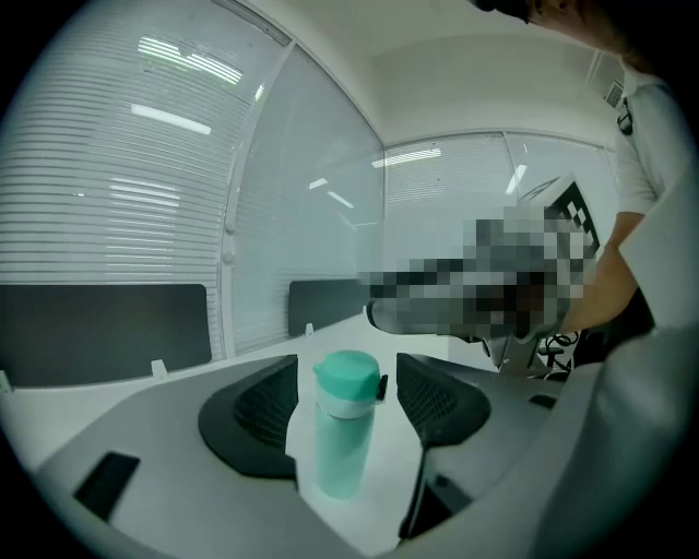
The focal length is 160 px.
Operator: Give me the range from the camera to the point at [334, 400]. Measure in centimetres.
Robot: about 11.5 cm
Operator: Give me the range from the camera to the point at [397, 230]. Measure in centimetres.
Robot: about 143.1 cm
Operator: Give me the range from the camera to the point at [461, 193]. Measure in centimetres.
Robot: about 112.7 cm
